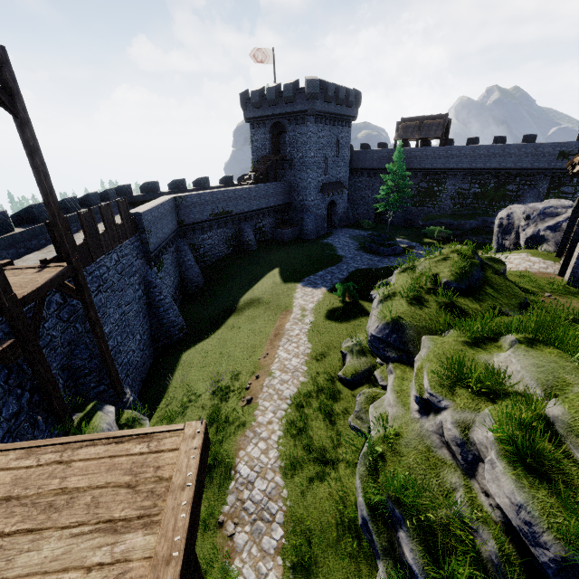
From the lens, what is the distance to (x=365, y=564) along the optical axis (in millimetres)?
7199

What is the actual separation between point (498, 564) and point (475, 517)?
0.58 metres

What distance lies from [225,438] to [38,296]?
7838 mm

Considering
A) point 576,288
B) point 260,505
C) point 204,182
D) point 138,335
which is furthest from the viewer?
point 204,182

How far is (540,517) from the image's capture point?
393cm

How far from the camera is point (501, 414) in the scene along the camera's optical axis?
5348 mm

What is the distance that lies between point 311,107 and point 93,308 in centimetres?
3078

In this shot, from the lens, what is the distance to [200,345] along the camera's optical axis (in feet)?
64.8

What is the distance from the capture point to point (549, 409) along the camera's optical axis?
511 cm

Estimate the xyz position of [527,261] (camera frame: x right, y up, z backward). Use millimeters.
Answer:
(12905, 1543, -15672)

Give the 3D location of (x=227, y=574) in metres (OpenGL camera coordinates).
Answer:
(-1.60, -7.34, -7.47)

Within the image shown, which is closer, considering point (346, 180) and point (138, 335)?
point (138, 335)

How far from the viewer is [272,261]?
29.4 metres

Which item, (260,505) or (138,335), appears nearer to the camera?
(260,505)

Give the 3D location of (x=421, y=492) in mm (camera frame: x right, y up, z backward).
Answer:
(2588, -3993, -5691)

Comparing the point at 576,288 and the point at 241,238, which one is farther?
the point at 241,238

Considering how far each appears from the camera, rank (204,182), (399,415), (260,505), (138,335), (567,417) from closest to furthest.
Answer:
1. (567,417)
2. (399,415)
3. (260,505)
4. (138,335)
5. (204,182)

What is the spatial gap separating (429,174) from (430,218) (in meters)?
7.47

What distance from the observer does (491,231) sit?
33906 millimetres

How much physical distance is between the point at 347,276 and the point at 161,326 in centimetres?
1489

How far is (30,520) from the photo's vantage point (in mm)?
3383

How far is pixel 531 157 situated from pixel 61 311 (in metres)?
44.4

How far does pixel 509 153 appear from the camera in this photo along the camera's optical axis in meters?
33.3
